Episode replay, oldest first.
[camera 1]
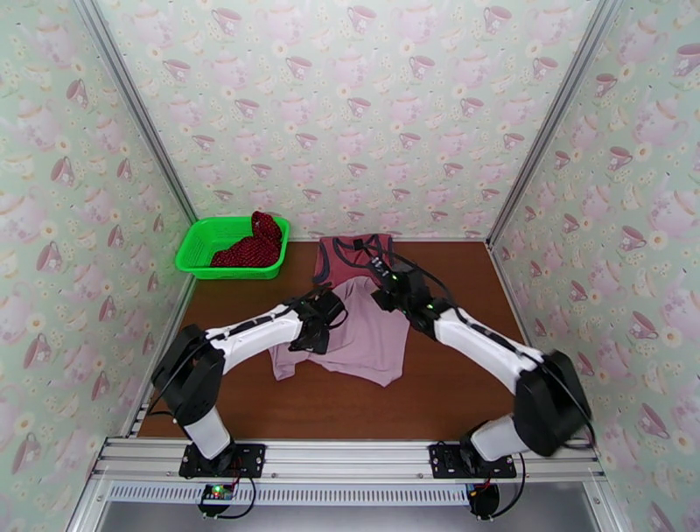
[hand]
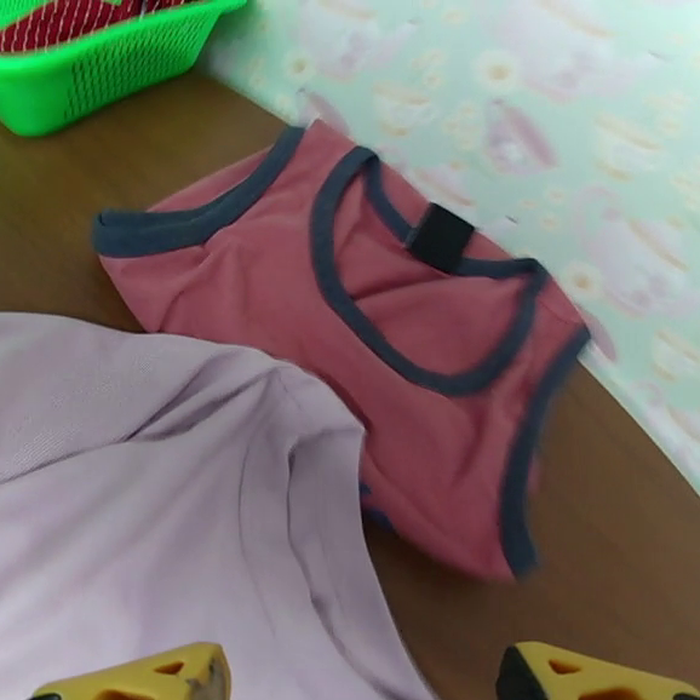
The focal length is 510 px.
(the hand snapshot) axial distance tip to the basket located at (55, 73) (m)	0.255
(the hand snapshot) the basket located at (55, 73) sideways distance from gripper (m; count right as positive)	-0.226
